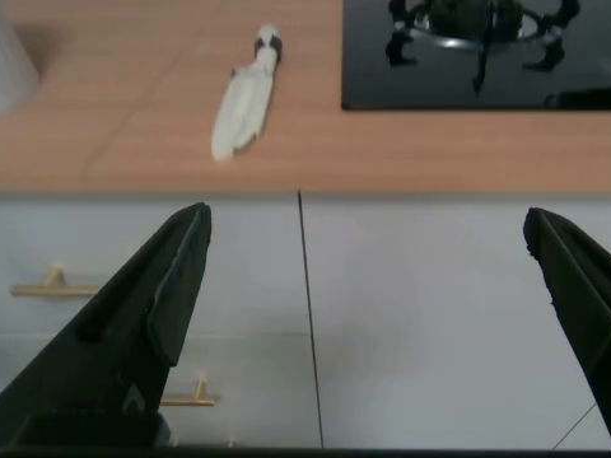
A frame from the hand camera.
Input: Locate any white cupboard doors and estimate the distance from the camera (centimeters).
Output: (443, 319), 49 cm
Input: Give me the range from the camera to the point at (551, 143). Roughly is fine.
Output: ~31 cm
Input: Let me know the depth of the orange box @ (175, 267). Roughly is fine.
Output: no orange box in this image
